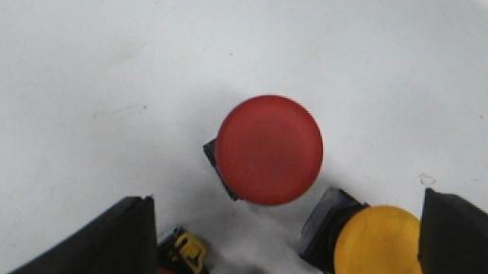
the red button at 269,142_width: 3.8 centimetres
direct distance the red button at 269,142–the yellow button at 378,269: 6.0 centimetres
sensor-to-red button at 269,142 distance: 16.1 centimetres
